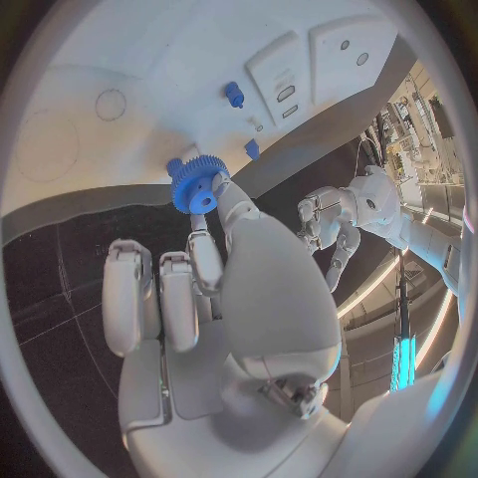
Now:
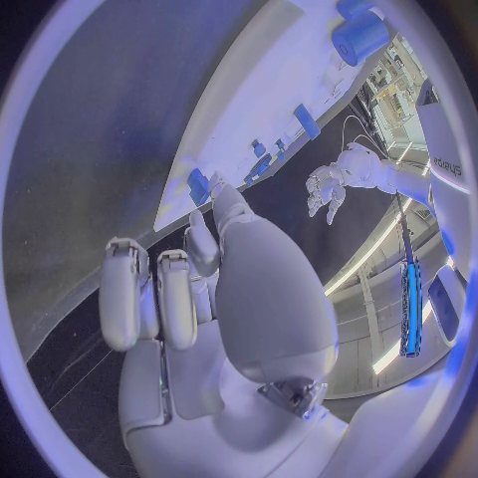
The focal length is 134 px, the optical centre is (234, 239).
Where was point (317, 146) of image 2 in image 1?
[314, 178]
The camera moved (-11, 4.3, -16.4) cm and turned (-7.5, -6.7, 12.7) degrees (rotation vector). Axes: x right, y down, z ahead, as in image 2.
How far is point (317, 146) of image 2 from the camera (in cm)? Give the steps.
In image 1: (314, 178)
Lens distortion: too large to triangulate
Estimated depth ~ 68.8 cm
